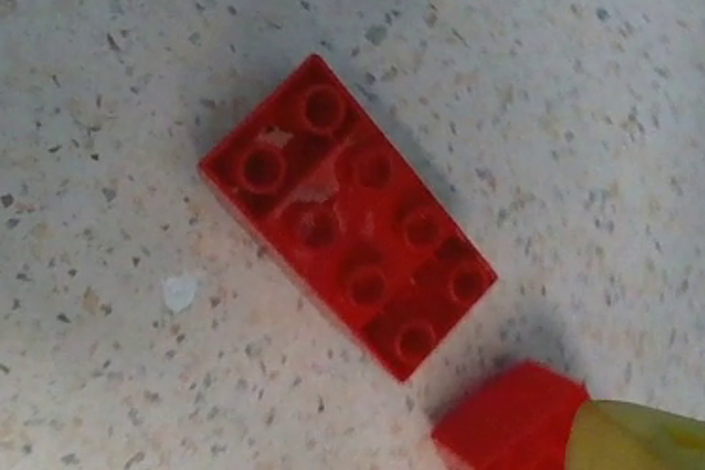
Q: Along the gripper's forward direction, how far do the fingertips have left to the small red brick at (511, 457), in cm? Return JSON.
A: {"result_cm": 4.4}
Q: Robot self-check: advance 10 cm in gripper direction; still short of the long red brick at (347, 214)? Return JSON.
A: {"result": false}
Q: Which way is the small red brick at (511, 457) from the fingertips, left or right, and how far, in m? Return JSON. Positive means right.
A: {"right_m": 0.054}
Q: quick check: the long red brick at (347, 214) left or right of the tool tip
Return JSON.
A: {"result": "right"}
